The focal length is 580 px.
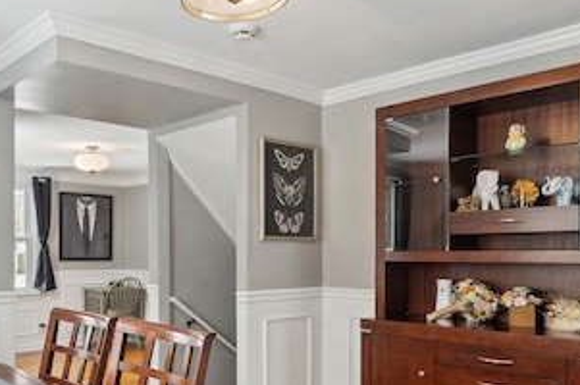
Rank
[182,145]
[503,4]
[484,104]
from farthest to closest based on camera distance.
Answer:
[182,145] > [484,104] > [503,4]

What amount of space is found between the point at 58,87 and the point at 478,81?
2.28 m

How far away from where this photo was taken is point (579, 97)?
120 inches

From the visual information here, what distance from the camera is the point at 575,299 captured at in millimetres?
2949

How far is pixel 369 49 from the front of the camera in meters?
3.29

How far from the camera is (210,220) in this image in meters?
4.36

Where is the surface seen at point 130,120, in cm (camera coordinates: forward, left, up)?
(384, 107, 47)

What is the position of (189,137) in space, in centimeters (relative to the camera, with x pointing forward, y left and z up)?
(397, 69, 36)

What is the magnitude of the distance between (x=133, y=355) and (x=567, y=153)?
5191 millimetres

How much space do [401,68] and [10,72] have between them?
2212 millimetres

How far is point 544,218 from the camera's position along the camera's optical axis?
2.89 meters

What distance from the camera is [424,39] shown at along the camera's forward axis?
126 inches

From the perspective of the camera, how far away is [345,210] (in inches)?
154

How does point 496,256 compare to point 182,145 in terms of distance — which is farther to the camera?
point 182,145

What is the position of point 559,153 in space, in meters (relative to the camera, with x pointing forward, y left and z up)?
(3.10, -1.31, 0.17)

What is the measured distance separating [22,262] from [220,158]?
14.0ft

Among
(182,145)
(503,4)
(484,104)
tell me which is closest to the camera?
(503,4)

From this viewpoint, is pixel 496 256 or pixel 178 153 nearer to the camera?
pixel 496 256

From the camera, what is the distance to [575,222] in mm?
2814

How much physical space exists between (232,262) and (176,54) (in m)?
1.89

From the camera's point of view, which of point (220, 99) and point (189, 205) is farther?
point (189, 205)

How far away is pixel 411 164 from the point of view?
10.8 feet

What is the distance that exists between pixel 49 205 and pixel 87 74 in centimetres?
480
